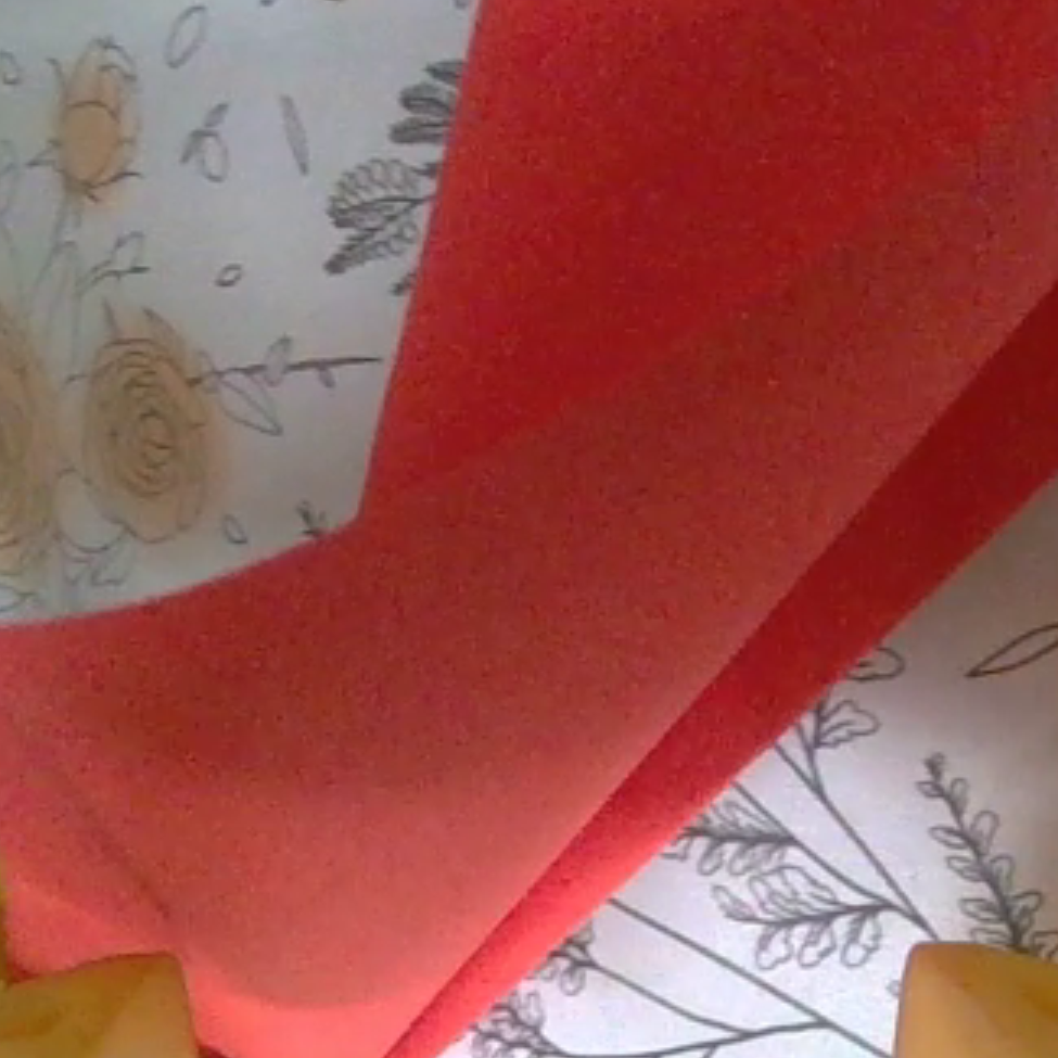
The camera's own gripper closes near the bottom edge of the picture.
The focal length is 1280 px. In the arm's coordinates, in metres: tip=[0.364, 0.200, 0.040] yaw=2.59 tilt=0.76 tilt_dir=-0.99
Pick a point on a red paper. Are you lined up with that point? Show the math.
Red paper: pixel (906, 86)
Spot straight below the gripper: (739, 889)
Offset right in the picture ≈ 0.018 m
Offset up in the picture ≈ 0.065 m
Picture right, in the arm's axes = (cos(yaw), sin(yaw)) = (cos(2.59), sin(2.59)) = (-0.852, 0.524)
Picture up, in the arm's axes = (-sin(yaw), cos(yaw)) = (-0.524, -0.852)
Move = offset right × picture right + offset up × picture up = 0.018 × (-0.852, 0.524) + 0.065 × (-0.524, -0.852) = (-0.049, -0.046) m
Goal = tip + move = (0.364, 0.200) + (-0.049, -0.046) = (0.315, 0.154) m
Length of the move = √((-0.049)² + (-0.046)²) = 0.067 m
Lined up (within 0.02 m)? 0.067 ≥ 0.02, so no
